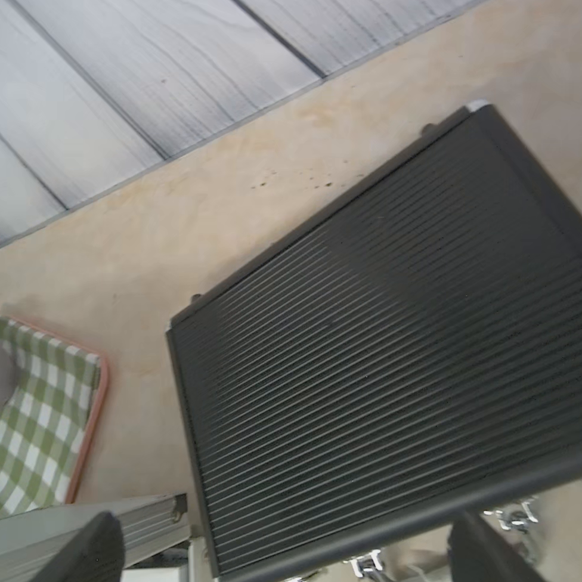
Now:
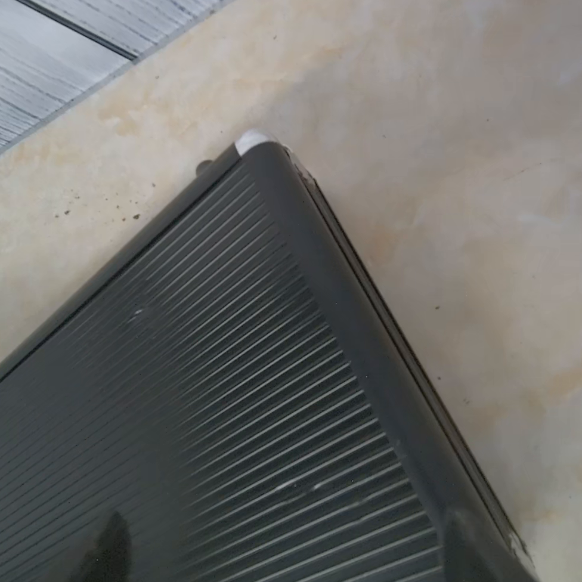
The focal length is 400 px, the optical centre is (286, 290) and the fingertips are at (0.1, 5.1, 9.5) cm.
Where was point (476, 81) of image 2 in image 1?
out of view
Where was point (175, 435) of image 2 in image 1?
[410, 305]
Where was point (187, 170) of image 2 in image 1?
[380, 147]
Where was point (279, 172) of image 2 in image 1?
[504, 122]
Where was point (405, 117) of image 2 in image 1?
[575, 107]
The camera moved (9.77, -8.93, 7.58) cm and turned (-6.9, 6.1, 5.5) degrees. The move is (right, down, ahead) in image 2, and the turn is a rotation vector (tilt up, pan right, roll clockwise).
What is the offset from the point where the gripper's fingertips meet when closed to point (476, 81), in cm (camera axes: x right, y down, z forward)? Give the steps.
Same point in image 1: out of view, so can't triangulate
Depth by eye: about 19.5 cm
Right of the camera: about 9.3 cm
Down from the camera: about -9.5 cm
From the fingertips = (right, down, depth) - fingertips = (9.3, -9.5, 19.5) - (0.1, 5.1, 9.5) = (9.2, -14.6, 10.0) cm
Is that point where the fingertips would close? no
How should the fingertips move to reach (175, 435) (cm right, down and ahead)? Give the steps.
Same point in image 1: (410, 305)
Lens distortion: small
Without the rotation = (410, 305) rotated by (6.9, -6.1, -5.5) degrees = (364, 247)
Parallax in x = 364 - 175 = 189 px
Pixels from centre = 364 - 286 = 78 px
Depth = (focal length * move right - pixels from centre * move ahead) / parallax = (400 * 9.77 - 78 * 7.58) / 189 = (3908 - 591.24) / 189 = 3316.76 / 189 = 17.5 cm
Right of the camera: about -4.9 cm
Down from the camera: about 5.9 cm
From the fingertips = (right, down, depth) - fingertips = (-4.9, 5.9, 17.5) - (0.1, 5.1, 9.5) = (-5.0, 0.8, 8.0) cm
Is that point where the fingertips would close? no
